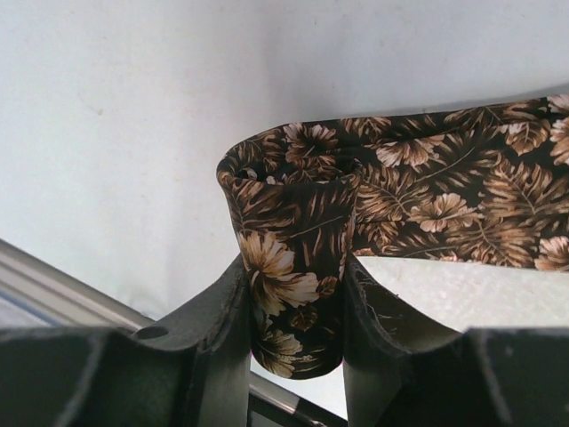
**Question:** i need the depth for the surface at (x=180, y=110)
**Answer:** The distance from the camera to the surface at (x=180, y=110) is 18.1 cm.

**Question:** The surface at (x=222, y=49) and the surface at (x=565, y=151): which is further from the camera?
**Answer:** Given the surface at (x=222, y=49) and the surface at (x=565, y=151), the farther one from the lens is the surface at (x=222, y=49).

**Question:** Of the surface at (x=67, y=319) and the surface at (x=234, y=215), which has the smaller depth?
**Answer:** In this photo, of the surface at (x=67, y=319) and the surface at (x=234, y=215), the one closer to the camera is the surface at (x=234, y=215).

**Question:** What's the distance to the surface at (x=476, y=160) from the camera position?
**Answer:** Along the camera's viewing axis, the surface at (x=476, y=160) is 12.9 cm out.

